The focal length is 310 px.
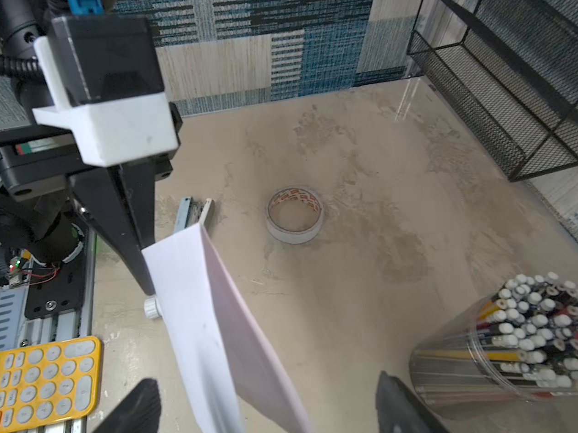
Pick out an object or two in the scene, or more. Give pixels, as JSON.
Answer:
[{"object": "letter", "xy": [215, 342]}]

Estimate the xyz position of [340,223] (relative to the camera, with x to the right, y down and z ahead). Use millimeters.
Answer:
(80, 11, 501)

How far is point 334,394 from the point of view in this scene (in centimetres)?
36.7

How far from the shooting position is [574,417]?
1.219 feet

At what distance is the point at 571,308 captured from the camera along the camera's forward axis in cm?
23.3

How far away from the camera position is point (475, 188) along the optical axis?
21.93 inches

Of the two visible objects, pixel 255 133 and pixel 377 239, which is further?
pixel 255 133

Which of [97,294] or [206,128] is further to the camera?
[206,128]

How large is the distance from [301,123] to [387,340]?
0.407 m

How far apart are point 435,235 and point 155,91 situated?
478 mm

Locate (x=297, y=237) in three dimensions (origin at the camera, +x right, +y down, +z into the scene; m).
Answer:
(0.011, 0.030, 0.465)

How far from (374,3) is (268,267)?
0.549m

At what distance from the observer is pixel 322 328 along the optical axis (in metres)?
0.408

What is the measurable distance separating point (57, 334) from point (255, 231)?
29.3 cm

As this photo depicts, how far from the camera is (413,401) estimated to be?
0.082 m

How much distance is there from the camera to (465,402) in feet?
1.029

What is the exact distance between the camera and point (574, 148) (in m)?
0.485

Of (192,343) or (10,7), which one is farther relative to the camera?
(10,7)
